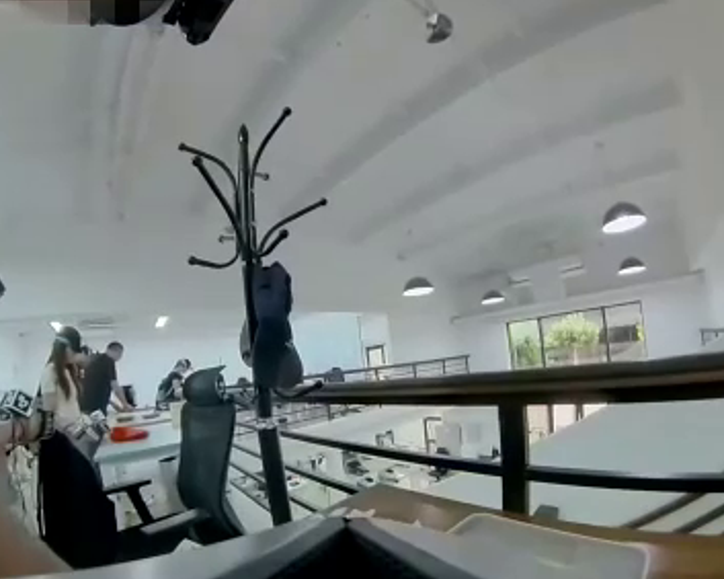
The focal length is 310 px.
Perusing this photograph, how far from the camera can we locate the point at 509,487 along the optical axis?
58.7 cm

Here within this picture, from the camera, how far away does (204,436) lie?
1.156m

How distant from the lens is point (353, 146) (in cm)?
372.3

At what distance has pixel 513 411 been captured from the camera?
0.618 metres

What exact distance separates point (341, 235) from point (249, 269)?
4.951m

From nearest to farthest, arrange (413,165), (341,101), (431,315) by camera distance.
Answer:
(341,101), (413,165), (431,315)

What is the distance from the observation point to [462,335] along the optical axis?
6756 mm

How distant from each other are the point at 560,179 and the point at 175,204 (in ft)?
17.461

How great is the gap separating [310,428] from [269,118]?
4486 mm

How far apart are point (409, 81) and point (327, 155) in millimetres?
1302

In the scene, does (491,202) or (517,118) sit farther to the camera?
(491,202)

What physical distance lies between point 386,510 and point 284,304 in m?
0.515

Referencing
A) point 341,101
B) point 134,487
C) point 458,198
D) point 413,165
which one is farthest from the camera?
point 458,198

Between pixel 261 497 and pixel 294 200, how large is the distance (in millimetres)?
3924

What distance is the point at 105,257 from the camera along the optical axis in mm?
4119

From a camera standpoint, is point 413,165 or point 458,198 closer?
point 413,165

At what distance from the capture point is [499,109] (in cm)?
323.3

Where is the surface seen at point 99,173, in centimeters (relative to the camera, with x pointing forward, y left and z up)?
(282.7, 283.3, 145.4)

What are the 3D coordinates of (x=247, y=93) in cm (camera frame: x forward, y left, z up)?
(271.1, 102.2, 188.2)

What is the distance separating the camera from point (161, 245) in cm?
436.9

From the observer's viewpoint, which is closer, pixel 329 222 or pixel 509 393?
pixel 509 393

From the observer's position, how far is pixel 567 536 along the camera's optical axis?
0.357 meters

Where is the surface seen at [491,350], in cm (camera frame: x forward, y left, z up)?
(681.5, -298.3, -129.5)
